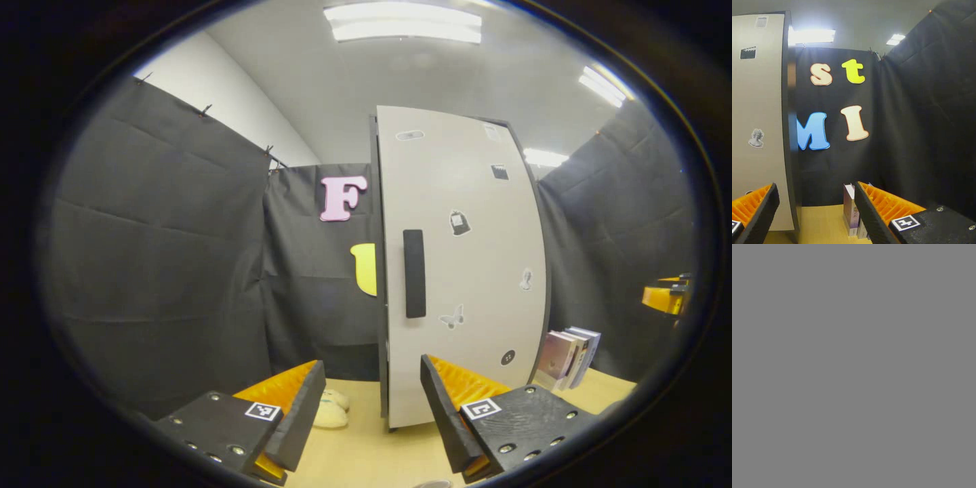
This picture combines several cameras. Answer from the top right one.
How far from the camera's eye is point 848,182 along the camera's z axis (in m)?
1.06

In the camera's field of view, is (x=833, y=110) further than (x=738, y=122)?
Yes

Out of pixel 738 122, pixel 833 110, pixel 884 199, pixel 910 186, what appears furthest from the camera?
pixel 833 110

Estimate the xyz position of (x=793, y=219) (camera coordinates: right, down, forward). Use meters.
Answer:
(-0.162, 0.345, 0.379)

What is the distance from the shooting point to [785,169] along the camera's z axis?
0.37 m

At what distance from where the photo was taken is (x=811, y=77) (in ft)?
3.81

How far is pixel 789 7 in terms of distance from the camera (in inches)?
65.68

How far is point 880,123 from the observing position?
121.4cm

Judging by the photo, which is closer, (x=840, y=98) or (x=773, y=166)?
(x=773, y=166)

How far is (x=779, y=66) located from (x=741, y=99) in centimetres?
14.3

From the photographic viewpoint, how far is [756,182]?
33.8cm

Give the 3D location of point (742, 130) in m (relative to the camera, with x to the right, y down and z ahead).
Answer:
(-0.276, 0.028, 0.326)

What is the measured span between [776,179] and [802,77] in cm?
97.1

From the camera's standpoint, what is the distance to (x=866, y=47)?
3.05 m

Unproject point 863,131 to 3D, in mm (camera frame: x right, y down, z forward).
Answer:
(74, 82, 1184)

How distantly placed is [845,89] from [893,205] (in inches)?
47.29

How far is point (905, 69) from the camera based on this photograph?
1047 millimetres

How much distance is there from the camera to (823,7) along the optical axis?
1.79 m

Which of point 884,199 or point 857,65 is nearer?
point 884,199

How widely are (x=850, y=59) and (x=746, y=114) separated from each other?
121.2 cm

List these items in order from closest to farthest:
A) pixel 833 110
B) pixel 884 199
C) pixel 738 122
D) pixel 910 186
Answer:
pixel 884 199 → pixel 738 122 → pixel 910 186 → pixel 833 110

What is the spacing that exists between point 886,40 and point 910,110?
2.50 meters

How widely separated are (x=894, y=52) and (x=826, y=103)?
712 millimetres
